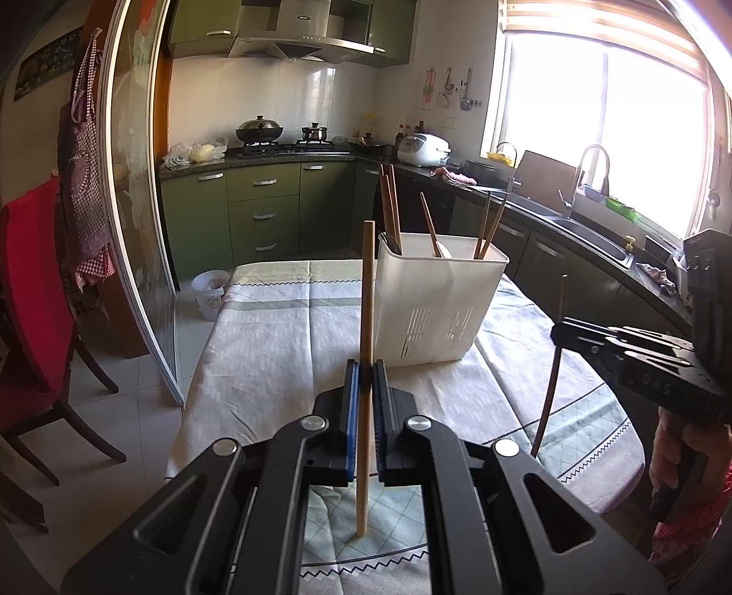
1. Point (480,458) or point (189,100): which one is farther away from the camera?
point (189,100)
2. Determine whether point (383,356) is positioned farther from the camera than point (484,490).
yes
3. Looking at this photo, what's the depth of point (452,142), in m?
approximately 1.66m
